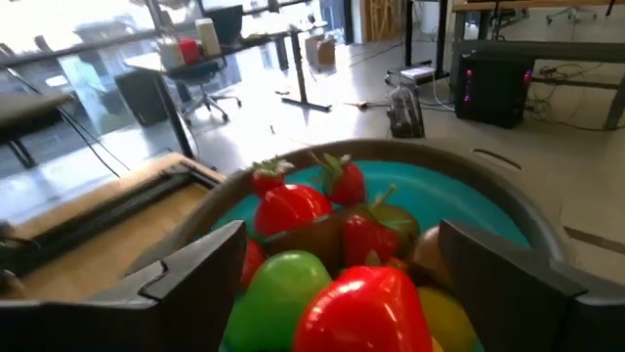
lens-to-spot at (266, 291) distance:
0.152 metres
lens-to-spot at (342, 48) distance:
5.300 metres
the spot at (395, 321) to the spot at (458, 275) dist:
0.036 metres
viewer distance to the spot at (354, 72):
4.133 metres
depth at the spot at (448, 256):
0.100 metres
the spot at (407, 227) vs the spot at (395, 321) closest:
the spot at (395, 321)
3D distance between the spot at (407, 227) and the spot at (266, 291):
0.096 metres
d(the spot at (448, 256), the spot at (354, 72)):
4.281 metres
